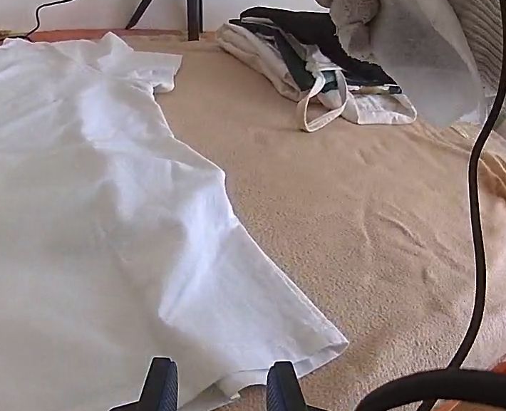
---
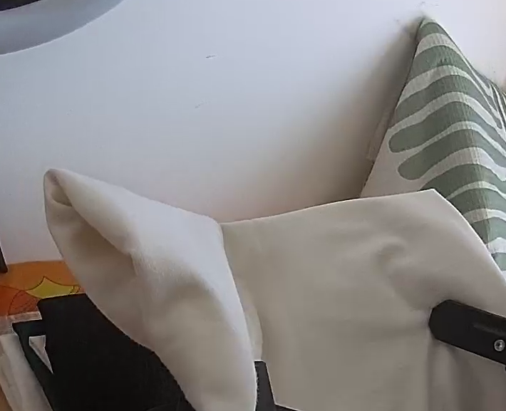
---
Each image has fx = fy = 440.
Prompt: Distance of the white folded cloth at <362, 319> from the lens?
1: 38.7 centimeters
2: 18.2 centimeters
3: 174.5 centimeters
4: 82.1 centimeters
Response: 2

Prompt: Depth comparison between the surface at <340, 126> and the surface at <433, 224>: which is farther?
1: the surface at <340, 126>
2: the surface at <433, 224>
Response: 1

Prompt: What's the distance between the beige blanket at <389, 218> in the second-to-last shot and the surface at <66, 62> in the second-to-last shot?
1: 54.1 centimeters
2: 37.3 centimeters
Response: 2

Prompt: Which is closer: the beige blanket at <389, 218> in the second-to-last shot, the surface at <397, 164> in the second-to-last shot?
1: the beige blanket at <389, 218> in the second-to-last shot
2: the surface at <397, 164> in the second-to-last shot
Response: 1

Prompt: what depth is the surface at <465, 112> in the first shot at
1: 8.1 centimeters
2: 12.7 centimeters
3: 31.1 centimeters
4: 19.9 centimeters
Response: 4

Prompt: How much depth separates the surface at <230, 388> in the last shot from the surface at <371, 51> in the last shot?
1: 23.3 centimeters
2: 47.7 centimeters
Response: 2

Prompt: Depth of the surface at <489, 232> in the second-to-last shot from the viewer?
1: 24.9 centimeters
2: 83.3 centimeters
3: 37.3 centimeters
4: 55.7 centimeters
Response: 3

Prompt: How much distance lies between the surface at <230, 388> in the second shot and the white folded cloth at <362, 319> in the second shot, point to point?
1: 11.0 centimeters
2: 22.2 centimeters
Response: 1

